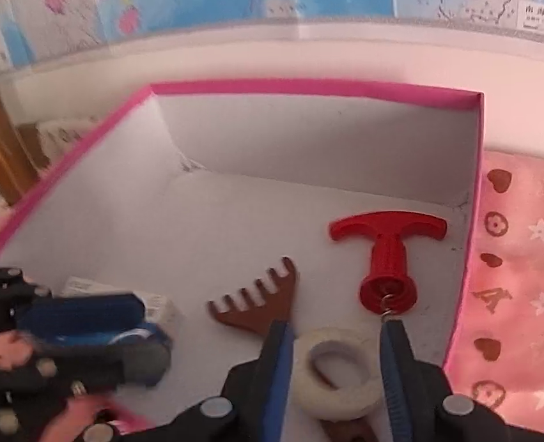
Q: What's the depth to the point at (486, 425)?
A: 0.064m
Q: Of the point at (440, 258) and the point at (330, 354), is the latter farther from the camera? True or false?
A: False
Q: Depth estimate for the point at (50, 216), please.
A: 0.279m
